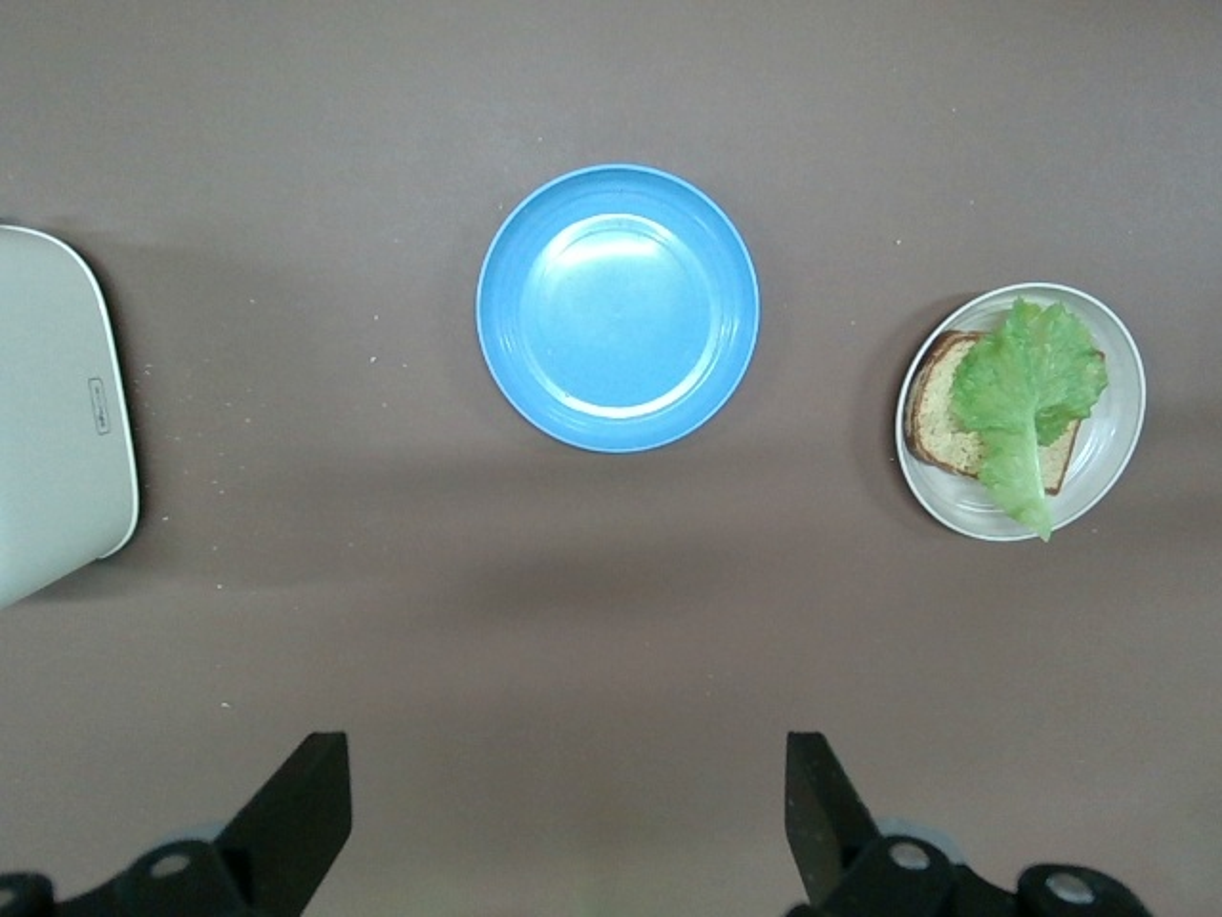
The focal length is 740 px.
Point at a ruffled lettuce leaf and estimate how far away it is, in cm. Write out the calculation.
Location: (1033, 377)
Edge pixels: (989, 490), (1058, 304)
Apparent span = sqrt((1058 - 989)^2 + (490 - 304)^2) = 198 px
Real span ≈ 14.6 cm
Distance from the camera = focal length * real span / apparent span = 740 * 14.6 / 198 = 54.6 cm
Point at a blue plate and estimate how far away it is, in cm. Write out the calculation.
Location: (617, 300)
Edge pixels: (618, 165), (618, 451)
Apparent span = 451 - 165 = 286 px
Real span ≈ 20.0 cm
Distance from the camera = focal length * real span / apparent span = 740 * 20.0 / 286 = 51.7 cm
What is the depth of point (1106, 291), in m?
0.572
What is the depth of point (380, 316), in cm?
53.1
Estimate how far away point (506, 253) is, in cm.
51.2
